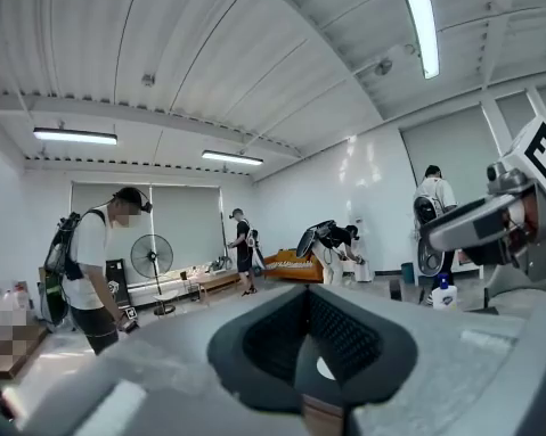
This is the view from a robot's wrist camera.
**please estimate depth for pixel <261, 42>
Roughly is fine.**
108 cm.

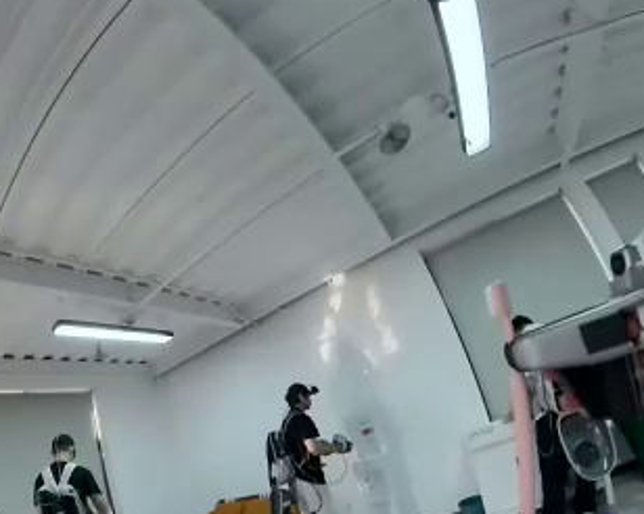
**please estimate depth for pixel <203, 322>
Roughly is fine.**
350 cm.

